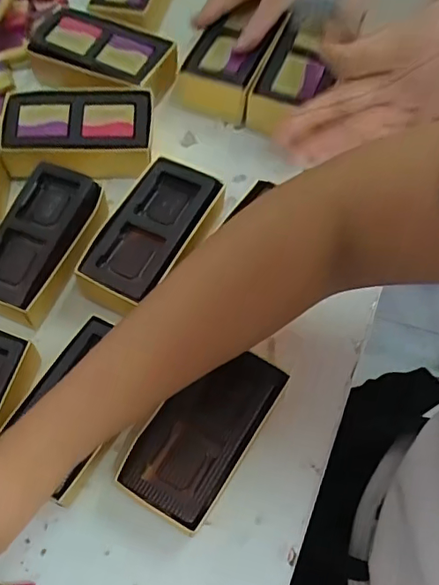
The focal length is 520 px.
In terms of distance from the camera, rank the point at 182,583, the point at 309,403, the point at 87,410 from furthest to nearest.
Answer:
the point at 309,403, the point at 182,583, the point at 87,410

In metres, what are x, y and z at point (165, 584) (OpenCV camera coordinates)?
(-0.032, 0.175, 0.276)

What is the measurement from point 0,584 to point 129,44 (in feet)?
1.40

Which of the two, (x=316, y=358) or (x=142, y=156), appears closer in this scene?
(x=316, y=358)

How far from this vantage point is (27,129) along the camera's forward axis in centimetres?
42.4

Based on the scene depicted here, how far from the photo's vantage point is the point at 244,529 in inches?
11.75

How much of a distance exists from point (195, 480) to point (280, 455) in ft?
0.21

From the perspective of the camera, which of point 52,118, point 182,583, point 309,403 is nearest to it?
point 182,583

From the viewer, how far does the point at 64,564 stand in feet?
0.92

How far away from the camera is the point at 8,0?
524 millimetres

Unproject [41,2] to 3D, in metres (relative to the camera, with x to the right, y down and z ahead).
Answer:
(-0.173, -0.260, 0.550)

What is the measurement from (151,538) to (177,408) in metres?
0.08

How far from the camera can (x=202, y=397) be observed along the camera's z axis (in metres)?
0.31

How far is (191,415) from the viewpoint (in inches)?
12.05

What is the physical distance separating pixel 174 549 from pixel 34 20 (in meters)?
0.51

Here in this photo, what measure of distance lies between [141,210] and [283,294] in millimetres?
150

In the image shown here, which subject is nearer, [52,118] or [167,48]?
[52,118]

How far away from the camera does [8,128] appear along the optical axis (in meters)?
0.43

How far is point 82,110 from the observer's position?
1.427ft

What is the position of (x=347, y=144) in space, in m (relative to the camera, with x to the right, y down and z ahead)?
(0.091, -0.102, 0.446)

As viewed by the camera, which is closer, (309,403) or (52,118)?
(309,403)

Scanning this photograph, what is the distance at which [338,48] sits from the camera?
0.41 meters

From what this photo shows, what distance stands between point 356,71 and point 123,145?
0.546ft
